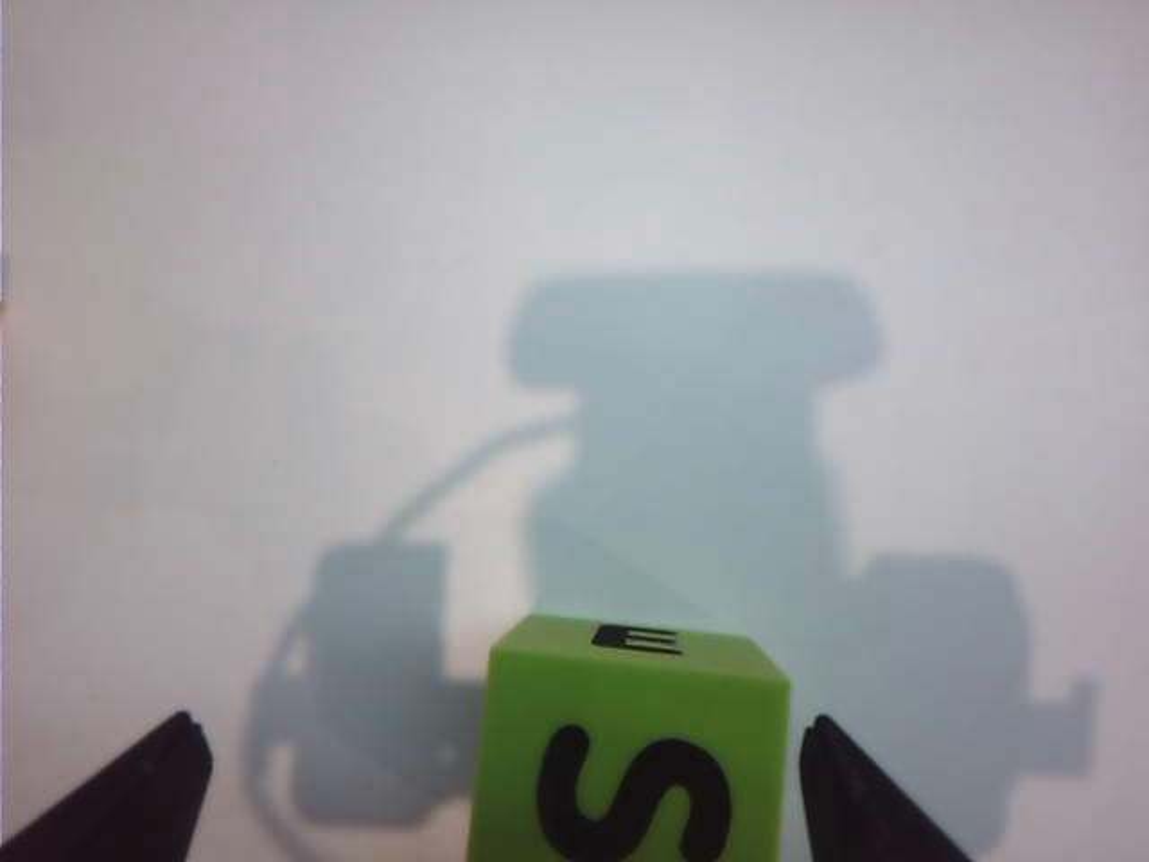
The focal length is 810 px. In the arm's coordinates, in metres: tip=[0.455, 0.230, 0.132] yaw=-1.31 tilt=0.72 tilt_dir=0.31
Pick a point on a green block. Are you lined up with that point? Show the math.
Green block: at (636, 740)
Where the gripper would land if lowered straight down: (546, 688)
Error right in the image ≈ 0.016 m
Error up in the image ≈ -0.007 m
Image right, in the arm's axes = (cos(yaw), sin(yaw)) = (cos(-1.31), sin(-1.31)) = (0.258, -0.966)
Image up, in the arm's axes = (-sin(yaw), cos(yaw)) = (0.966, 0.258)
Move = error right * image right + error up * image up = 0.016 * (0.258, -0.966) + (-0.007) * (0.966, 0.258) = (-0.003, -0.017) m
Target = tip + move = (0.455, 0.230) + (-0.003, -0.017) = (0.452, 0.213) m
Length of the move = sqrt((-0.003)^2 + (-0.017)^2) = 0.017 m
Lined up (within 0.02 m)? 0.017 < 0.02, so yes
